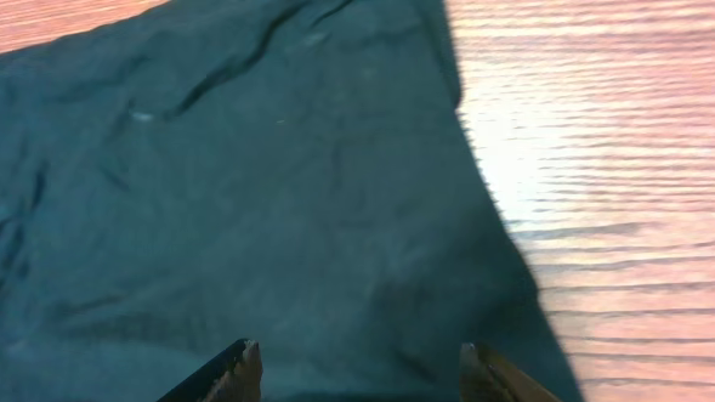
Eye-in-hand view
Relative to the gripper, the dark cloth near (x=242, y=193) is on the left.
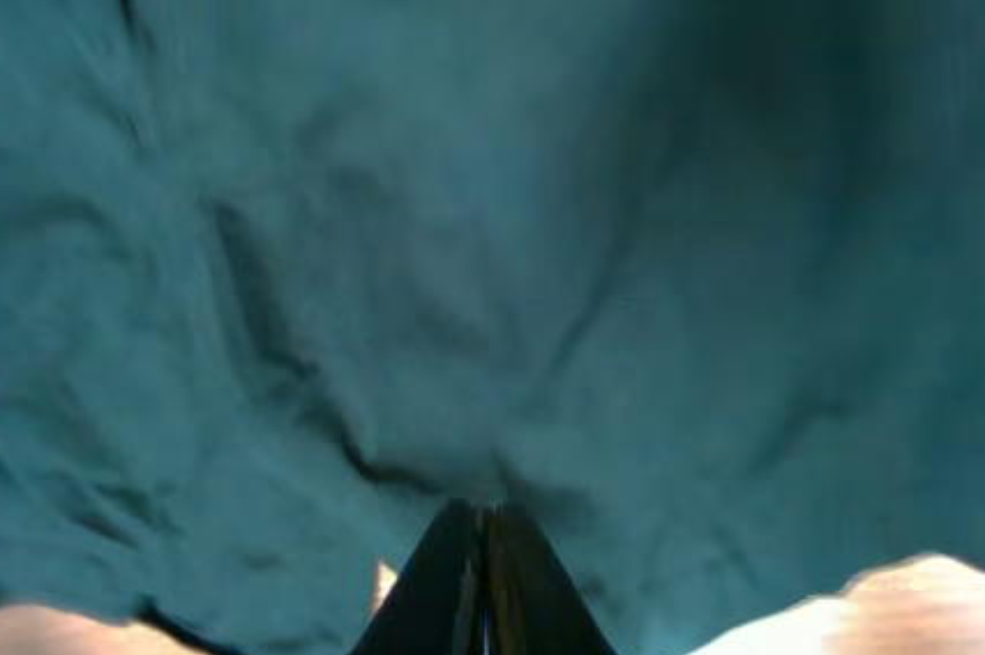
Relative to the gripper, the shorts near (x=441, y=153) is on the left.
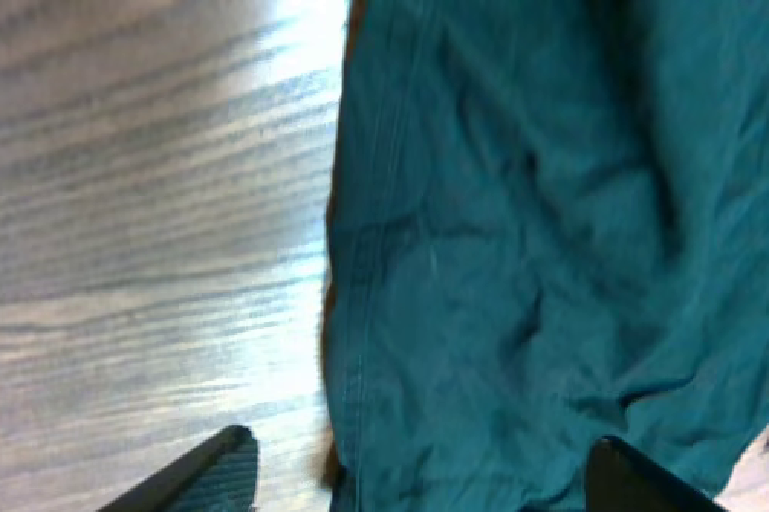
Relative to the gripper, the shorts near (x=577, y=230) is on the right.
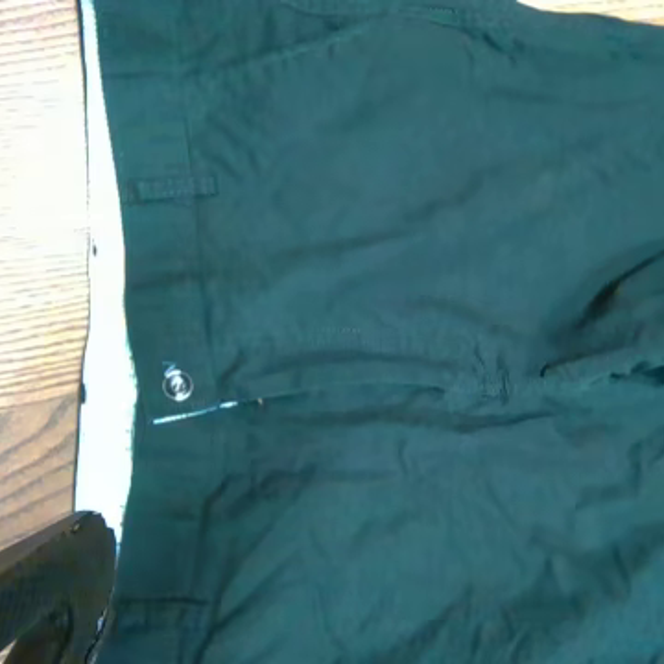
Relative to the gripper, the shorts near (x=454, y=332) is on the right.
